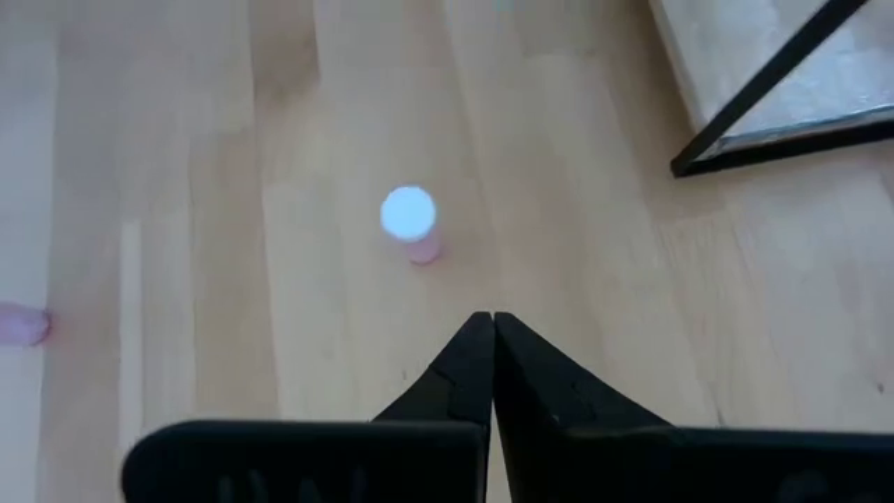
the pink bottle at (23, 320) approach depth from fingertips: 5.3 inches
the white cap at (408, 207) relative offset (hand frame): left by 1.2 inches, up by 0.1 inches, forward by 4.6 inches
the pink bottle at (23, 320) lateral side vs the fingertips: left
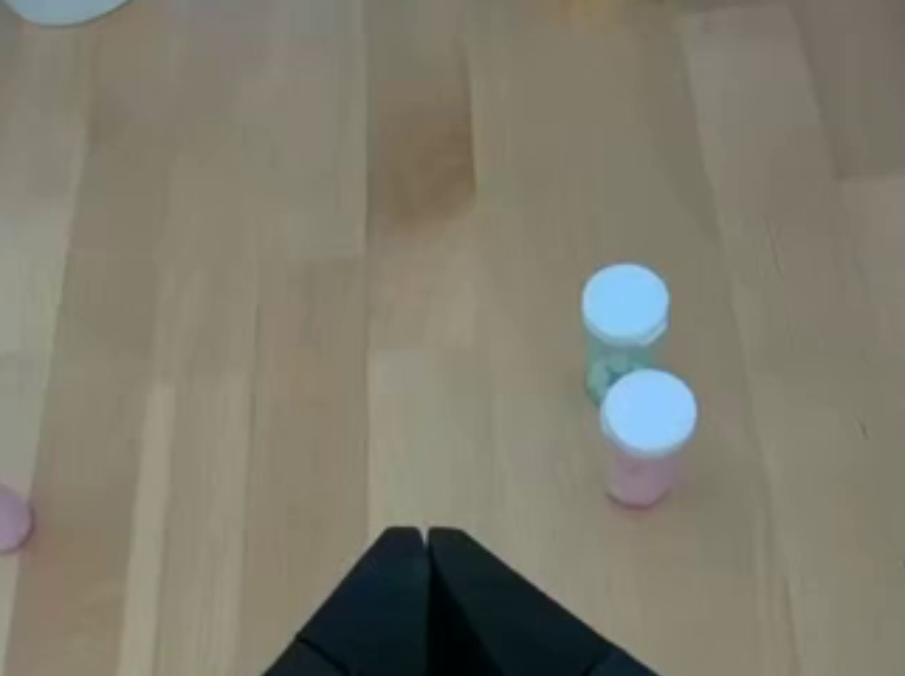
the white cap at (649, 407) approach depth from fingertips: 6.3 inches
the small white bottle at (624, 291) lateral side vs the fingertips: right
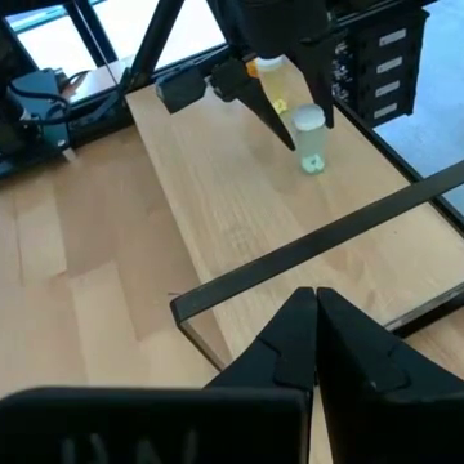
the small white bottle at (308, 115) approach depth from fingertips: 10.2 inches
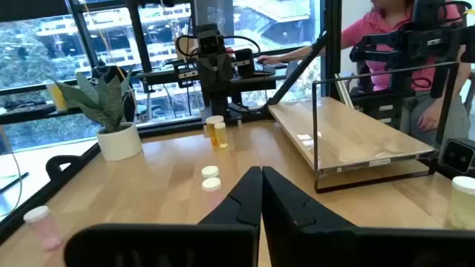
the pink bottle at (38, 218) approach depth from fingertips: 6.6 inches
